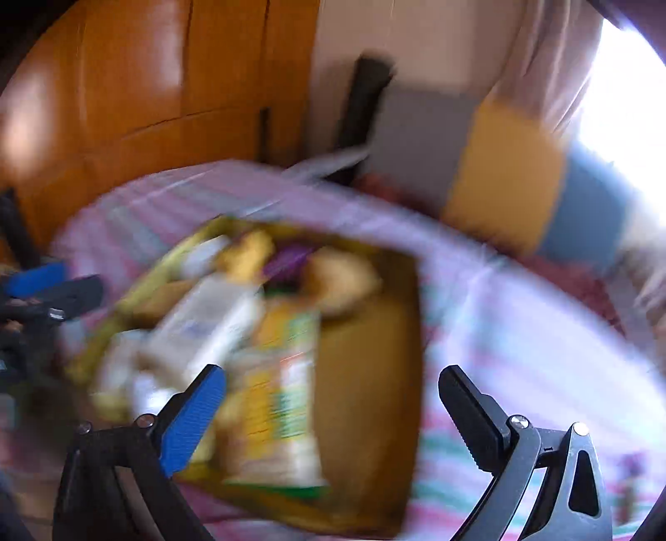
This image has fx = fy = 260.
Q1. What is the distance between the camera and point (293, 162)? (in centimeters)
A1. 130.5 cm.

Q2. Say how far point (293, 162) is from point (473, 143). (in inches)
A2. 38.0 in.

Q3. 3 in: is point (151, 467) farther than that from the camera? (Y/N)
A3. N.

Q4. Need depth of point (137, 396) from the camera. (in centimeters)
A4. 12.5 cm.

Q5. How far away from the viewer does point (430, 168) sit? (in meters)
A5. 0.816 m.

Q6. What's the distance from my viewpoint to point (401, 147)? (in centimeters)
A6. 83.7 cm.

